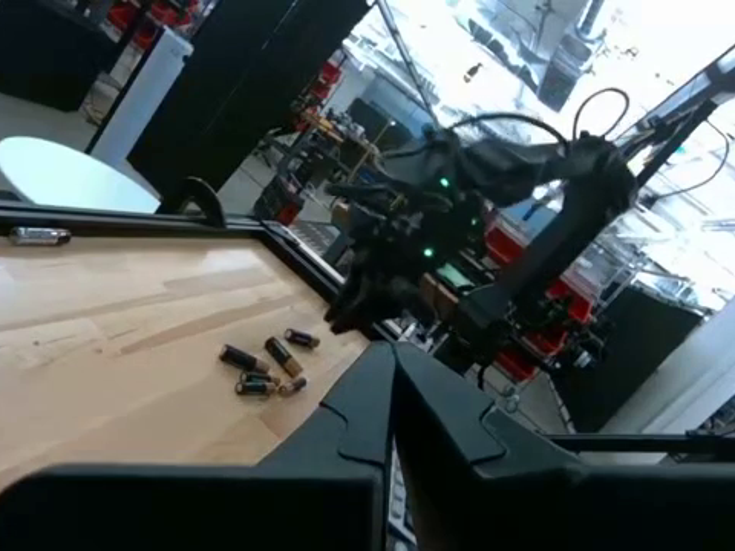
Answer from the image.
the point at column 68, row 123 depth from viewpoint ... 319.9 centimetres
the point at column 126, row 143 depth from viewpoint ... 243.2 centimetres
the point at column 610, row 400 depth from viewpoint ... 414.6 centimetres
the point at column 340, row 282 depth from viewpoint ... 85.4 centimetres
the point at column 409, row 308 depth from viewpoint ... 49.4 centimetres
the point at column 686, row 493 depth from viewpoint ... 3.6 centimetres
